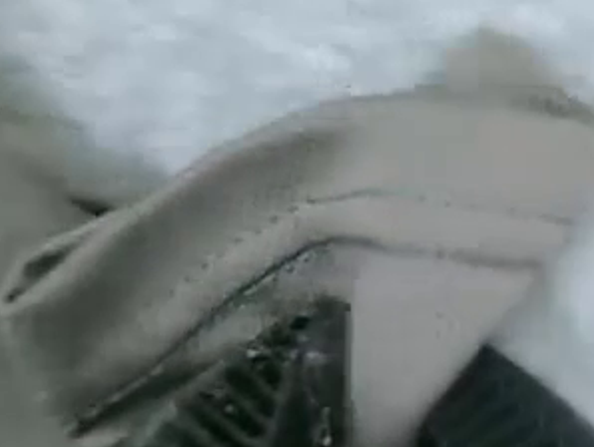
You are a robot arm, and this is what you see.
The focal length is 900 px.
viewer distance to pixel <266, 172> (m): 0.12
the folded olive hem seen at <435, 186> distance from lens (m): 0.12
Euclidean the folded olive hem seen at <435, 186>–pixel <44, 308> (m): 0.05
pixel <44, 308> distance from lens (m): 0.13
